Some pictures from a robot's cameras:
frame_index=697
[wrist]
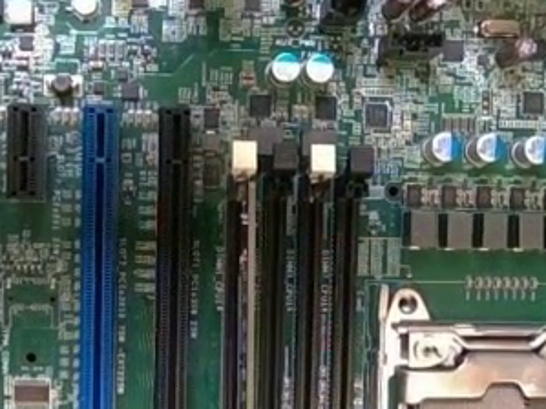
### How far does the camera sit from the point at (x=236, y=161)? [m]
about 0.188 m

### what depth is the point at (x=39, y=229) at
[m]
about 0.197 m

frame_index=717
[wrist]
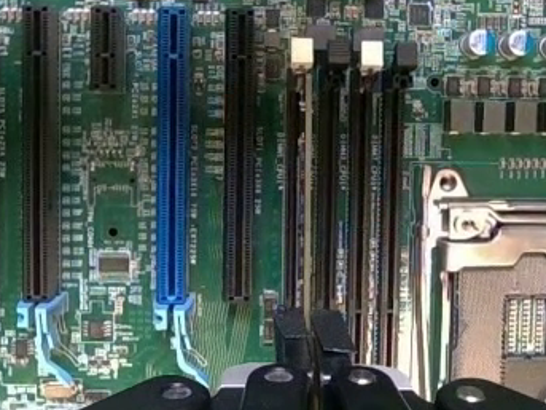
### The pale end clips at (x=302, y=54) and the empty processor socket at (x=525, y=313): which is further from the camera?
the empty processor socket

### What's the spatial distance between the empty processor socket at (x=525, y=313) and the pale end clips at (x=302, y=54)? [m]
about 0.112 m

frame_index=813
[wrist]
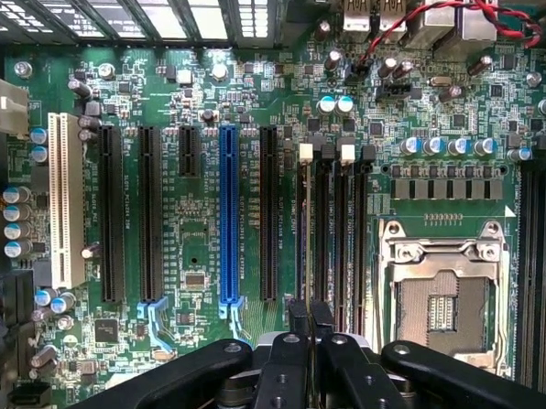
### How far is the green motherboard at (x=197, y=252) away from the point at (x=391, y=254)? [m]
about 0.105 m

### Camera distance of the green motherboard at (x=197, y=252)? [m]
about 0.193 m

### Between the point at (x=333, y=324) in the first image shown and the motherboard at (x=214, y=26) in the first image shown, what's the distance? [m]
about 0.091 m

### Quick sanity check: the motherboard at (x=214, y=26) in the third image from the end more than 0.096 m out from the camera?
yes

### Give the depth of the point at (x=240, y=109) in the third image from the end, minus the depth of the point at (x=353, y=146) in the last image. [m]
0.033 m

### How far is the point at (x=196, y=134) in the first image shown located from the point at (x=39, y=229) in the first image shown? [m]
about 0.052 m

